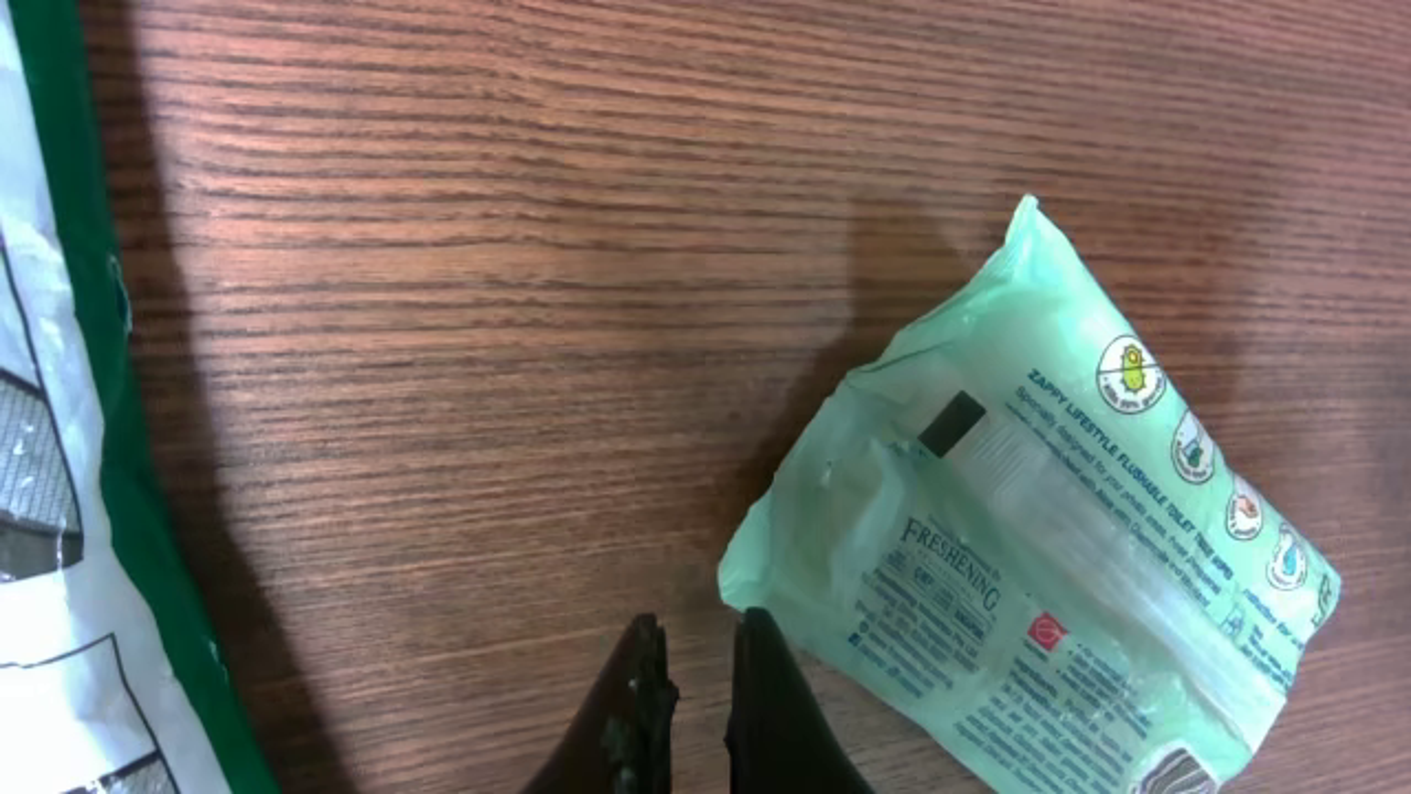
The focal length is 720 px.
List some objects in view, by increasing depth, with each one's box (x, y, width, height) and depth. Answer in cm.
- white and green bag: [0, 0, 276, 794]; 8.0 cm
- light green plastic packet: [719, 196, 621, 598]; 11.4 cm

